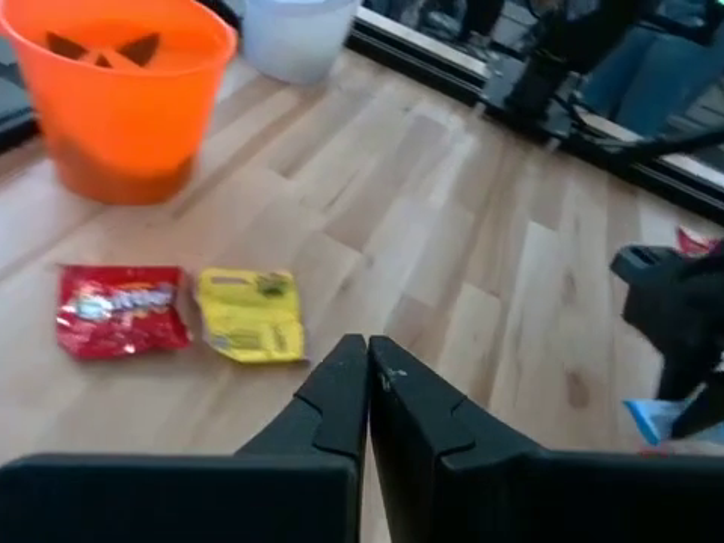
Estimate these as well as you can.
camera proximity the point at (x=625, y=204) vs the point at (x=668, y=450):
the point at (x=668, y=450)
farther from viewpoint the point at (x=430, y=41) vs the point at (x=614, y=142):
the point at (x=430, y=41)
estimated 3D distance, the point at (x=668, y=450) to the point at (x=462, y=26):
307.3 cm
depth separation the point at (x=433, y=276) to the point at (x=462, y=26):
254.3 cm
